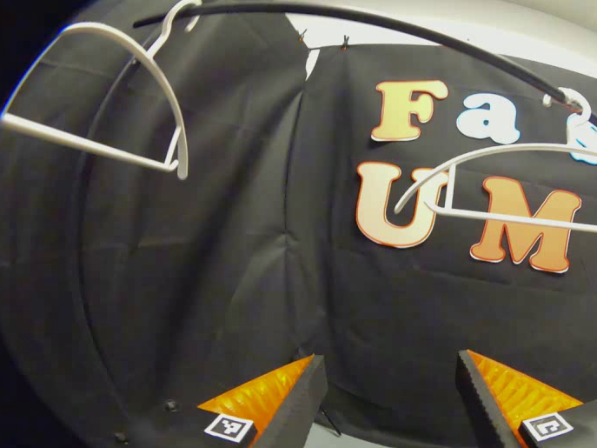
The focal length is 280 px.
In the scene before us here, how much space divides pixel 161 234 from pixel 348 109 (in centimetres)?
84.1

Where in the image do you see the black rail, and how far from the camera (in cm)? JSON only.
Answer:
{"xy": [374, 22], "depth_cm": 19.7}

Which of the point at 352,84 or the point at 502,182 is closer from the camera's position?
the point at 502,182

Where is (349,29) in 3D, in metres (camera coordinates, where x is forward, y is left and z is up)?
(1.064, -0.146, 1.109)

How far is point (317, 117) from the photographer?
1.064 metres

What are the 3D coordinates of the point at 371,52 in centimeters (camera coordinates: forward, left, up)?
(98.7, -24.6, 86.5)

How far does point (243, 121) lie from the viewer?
0.843m

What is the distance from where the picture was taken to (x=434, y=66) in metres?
0.852

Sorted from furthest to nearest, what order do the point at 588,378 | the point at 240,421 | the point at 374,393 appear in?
1. the point at 374,393
2. the point at 588,378
3. the point at 240,421

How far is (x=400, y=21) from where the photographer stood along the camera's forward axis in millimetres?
187

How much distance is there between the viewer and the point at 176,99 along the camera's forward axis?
1.935 feet

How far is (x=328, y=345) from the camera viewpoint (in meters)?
0.988

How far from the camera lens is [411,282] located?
833 millimetres

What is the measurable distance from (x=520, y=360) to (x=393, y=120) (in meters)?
1.087

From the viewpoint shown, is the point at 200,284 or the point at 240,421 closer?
the point at 240,421

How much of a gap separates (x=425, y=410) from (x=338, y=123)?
4.296 ft

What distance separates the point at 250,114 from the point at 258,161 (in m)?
0.188

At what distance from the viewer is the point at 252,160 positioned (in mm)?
924
